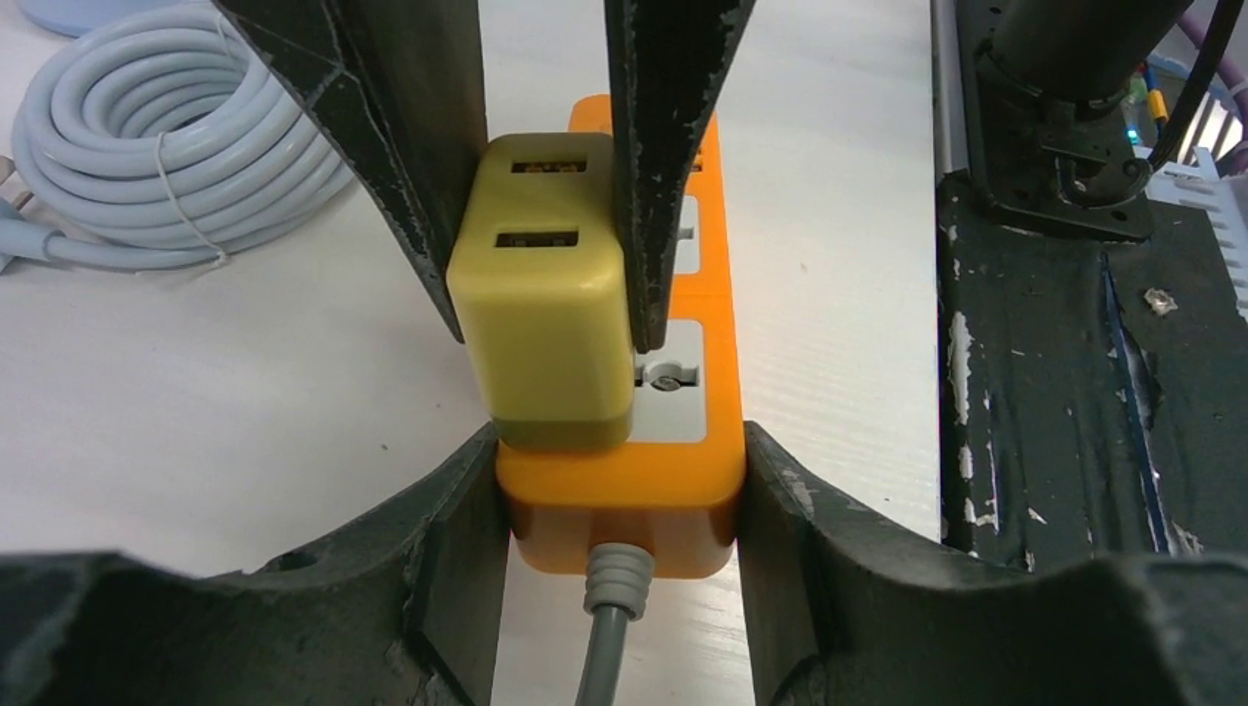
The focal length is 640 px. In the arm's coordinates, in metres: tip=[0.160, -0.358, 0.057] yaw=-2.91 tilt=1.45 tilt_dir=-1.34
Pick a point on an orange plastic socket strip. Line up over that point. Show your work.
Orange plastic socket strip: at (639, 493)
Where the gripper would land: (626, 434)
Offset right in the image ≈ 0.002 m
Offset up in the image ≈ -0.024 m
Image right, in the arm's axes = (cos(yaw), sin(yaw)) = (cos(-2.91), sin(-2.91)) = (-0.973, -0.230)
Image up, in the arm's axes = (-sin(yaw), cos(yaw)) = (0.230, -0.973)
Move = offset right · image right + offset up · image up = 0.002 · (-0.973, -0.230) + (-0.024) · (0.230, -0.973) = (-0.007, 0.023) m
Target = tip + move = (0.160, -0.358) + (-0.007, 0.023) = (0.153, -0.335) m
Length of the move = √((-0.007)² + 0.023²) = 0.024 m
Lined up to begin with (within 0.02 m)? 0.024 ≥ 0.02, so no
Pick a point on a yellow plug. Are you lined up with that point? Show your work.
Yellow plug: at (534, 272)
Where the gripper would land: (626, 434)
Offset right in the image ≈ -0.014 m
Offset up in the image ≈ -0.007 m (as if seen from straight overhead; perspective puts the point's pixel above the landing spot)
Image right, in the arm's axes = (cos(yaw), sin(yaw)) = (cos(-2.91), sin(-2.91)) = (-0.973, -0.230)
Image up, in the arm's axes = (-sin(yaw), cos(yaw)) = (0.230, -0.973)
Move = offset right · image right + offset up · image up = -0.014 · (-0.973, -0.230) + (-0.007) · (0.230, -0.973) = (0.012, 0.010) m
Target = tip + move = (0.160, -0.358) + (0.012, 0.010) = (0.172, -0.348) m
Length of the move = √(0.012² + 0.010²) = 0.016 m
Lined up (within 0.02 m)? 0.016 < 0.02, so yes
